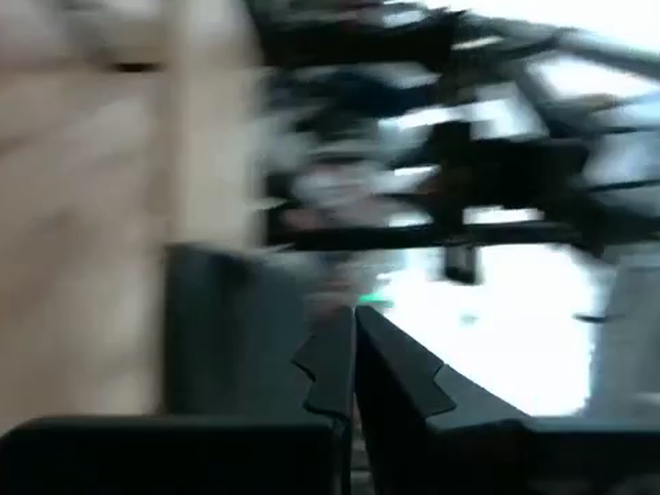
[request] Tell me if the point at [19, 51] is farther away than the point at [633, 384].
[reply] No
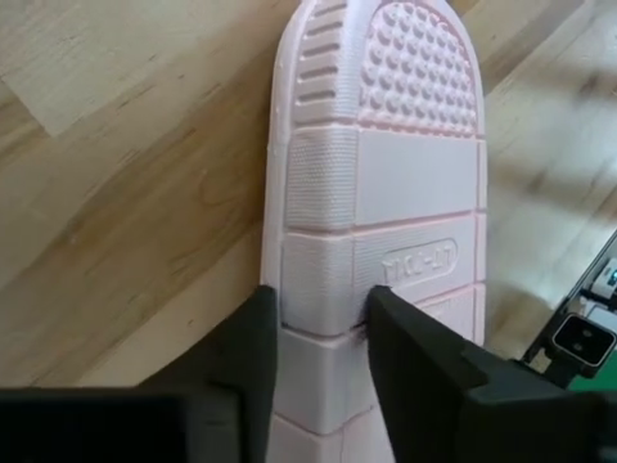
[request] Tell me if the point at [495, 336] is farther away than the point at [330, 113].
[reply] Yes
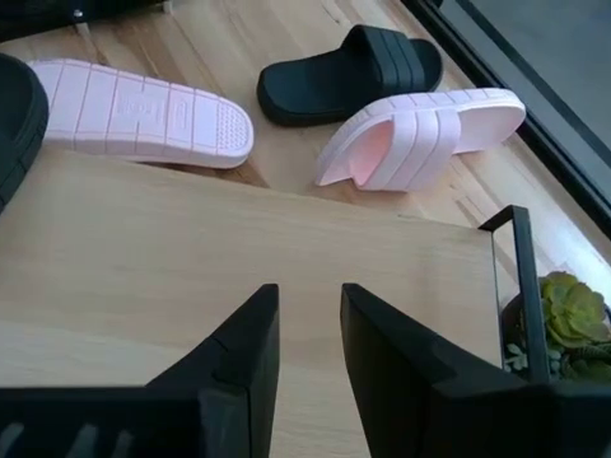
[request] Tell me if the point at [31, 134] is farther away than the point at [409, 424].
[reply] Yes
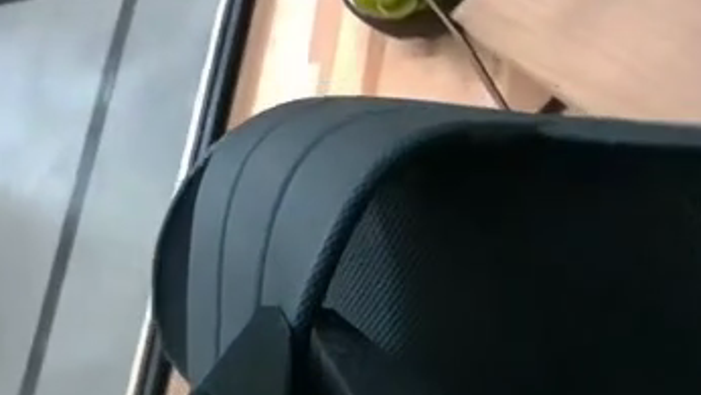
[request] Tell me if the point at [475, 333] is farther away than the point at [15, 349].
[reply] No
